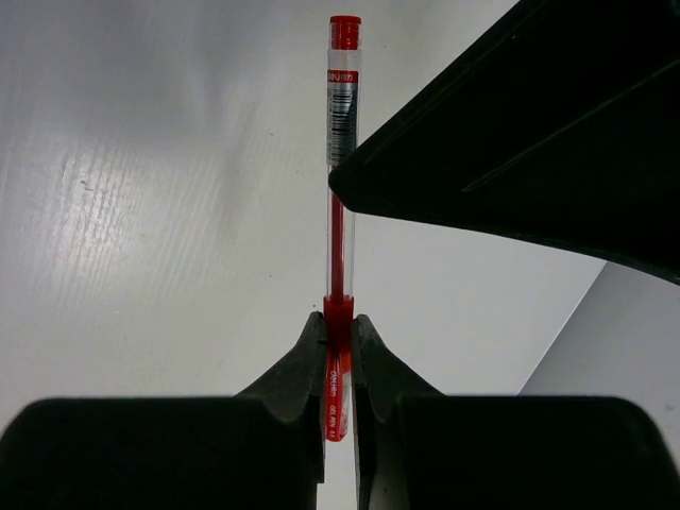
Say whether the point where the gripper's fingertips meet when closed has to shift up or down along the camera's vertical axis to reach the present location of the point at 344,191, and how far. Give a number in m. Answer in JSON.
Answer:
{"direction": "up", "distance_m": 0.040}

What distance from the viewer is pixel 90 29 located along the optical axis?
0.176 m

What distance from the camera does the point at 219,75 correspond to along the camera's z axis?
20.9 centimetres

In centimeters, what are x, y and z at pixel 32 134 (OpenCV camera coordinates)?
(-14.0, -5.6, 18.3)

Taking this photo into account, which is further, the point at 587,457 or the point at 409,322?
the point at 409,322

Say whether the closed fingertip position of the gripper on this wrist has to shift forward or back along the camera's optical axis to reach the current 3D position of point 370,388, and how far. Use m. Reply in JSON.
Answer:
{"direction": "back", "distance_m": 0.067}

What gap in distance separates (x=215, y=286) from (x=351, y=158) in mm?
187

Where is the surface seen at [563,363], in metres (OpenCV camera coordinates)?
(0.326, 0.156, 0.626)

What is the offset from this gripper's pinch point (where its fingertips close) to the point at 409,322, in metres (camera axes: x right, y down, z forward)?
(0.060, 0.036, 0.240)

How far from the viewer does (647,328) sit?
55.2cm

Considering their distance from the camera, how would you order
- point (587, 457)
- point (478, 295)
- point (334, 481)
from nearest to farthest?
1. point (587, 457)
2. point (478, 295)
3. point (334, 481)

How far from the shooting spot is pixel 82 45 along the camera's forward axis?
17.7 centimetres

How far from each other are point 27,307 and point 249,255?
12.1cm

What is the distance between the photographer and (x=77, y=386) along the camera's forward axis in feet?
0.832

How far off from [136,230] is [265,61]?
11.3cm

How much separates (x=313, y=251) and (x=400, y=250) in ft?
0.254

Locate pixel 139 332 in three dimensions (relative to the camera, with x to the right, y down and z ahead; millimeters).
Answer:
(-129, 44, 257)

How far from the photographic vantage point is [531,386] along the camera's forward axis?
2.152ft

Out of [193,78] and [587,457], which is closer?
[587,457]

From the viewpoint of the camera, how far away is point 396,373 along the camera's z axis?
0.293 feet

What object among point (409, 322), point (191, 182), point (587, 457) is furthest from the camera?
point (409, 322)

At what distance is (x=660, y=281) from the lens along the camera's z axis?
553mm

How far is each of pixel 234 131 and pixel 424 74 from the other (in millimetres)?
128

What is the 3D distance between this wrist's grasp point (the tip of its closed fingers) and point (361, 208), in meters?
0.052

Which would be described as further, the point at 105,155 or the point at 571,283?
the point at 571,283

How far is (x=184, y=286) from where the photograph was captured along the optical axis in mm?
257

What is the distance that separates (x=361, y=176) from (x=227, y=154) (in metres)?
0.146
